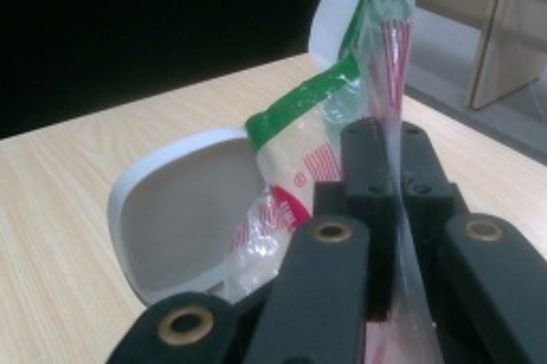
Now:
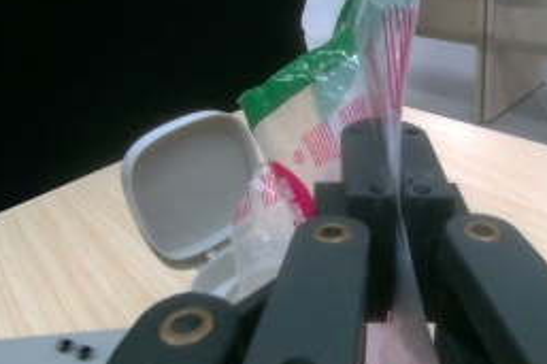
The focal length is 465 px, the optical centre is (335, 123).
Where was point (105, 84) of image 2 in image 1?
[88, 14]
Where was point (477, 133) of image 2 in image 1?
[491, 147]
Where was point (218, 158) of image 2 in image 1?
[227, 185]
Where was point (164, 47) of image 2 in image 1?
out of view
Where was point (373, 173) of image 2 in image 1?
on the gripper
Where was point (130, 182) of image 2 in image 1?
[119, 215]
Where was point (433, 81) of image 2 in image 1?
[427, 58]
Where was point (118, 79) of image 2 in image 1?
[103, 11]
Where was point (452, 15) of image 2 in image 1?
out of view
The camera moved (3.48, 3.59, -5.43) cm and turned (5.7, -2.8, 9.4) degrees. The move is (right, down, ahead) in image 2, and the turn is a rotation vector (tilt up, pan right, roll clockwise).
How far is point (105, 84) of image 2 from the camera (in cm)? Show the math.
Match in image 1: (88, 14)
Lens distortion: small
Corrected for the turn = (88, 14) rotated by (-5.7, 2.8, -9.4) degrees = (109, 102)
Parallax in y = 102 - 84 = 18 px
Pixels from centre = 102 - 123 = -21 px
Depth = (focal length · move down - pixels from centre · move ahead) / parallax = (465 · 3.59 - (-21) · (-5.43)) / 18 = (1669.35 - 114.03) / 18 = 1555.32 / 18 = 86.4 cm
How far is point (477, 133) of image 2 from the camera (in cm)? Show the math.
Match in image 1: (491, 147)
Lens distortion: small
Corrected for the turn = (491, 147) rotated by (-5.7, 2.8, -9.4) degrees = (524, 166)
Parallax in x = 524 - 477 = 47 px
Pixels from centre = 524 - 335 = 189 px
Depth = (focal length · move right - pixels from centre · move ahead) / parallax = (465 · 3.48 - 189 · (-5.43)) / 47 = (1618.2 - (-1026.27)) / 47 = 2644.47 / 47 = 56.3 cm
